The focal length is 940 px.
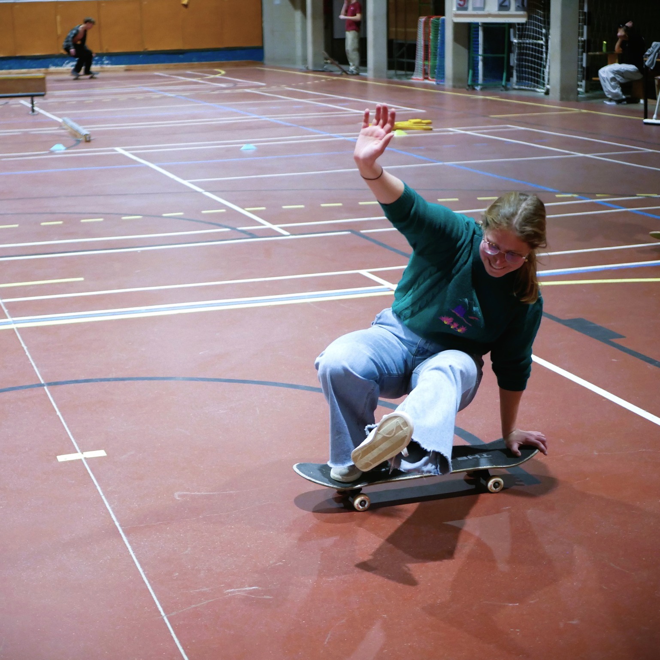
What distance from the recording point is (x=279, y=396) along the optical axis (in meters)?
4.98

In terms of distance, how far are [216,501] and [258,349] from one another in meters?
1.88

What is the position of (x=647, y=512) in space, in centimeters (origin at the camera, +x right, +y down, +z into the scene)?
(128, 73, 378)

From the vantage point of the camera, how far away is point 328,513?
382cm

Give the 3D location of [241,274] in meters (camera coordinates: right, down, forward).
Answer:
(-0.70, -0.44, 7.47)

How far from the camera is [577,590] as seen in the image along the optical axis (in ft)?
10.6

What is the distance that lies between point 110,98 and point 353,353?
21986mm

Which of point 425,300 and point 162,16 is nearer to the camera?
point 425,300

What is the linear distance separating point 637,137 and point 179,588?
537 inches

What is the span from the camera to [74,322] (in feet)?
20.7

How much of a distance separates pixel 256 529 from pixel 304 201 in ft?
23.5

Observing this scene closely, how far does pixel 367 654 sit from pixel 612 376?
2850 mm

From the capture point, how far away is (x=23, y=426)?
4.64 m

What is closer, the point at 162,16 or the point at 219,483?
the point at 219,483

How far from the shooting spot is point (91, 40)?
3653 centimetres

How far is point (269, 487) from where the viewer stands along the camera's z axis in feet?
13.2

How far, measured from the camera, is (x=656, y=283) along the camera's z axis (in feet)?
23.2

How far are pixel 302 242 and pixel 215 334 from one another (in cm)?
275

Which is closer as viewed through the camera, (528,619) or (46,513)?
(528,619)

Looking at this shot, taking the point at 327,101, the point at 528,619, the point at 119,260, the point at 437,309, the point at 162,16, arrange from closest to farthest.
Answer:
the point at 528,619
the point at 437,309
the point at 119,260
the point at 327,101
the point at 162,16

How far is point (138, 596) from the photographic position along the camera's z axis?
320 centimetres

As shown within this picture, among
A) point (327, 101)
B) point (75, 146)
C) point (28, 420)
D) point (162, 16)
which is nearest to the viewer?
point (28, 420)

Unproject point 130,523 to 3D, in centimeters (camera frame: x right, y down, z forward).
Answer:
(-79, 77, 371)
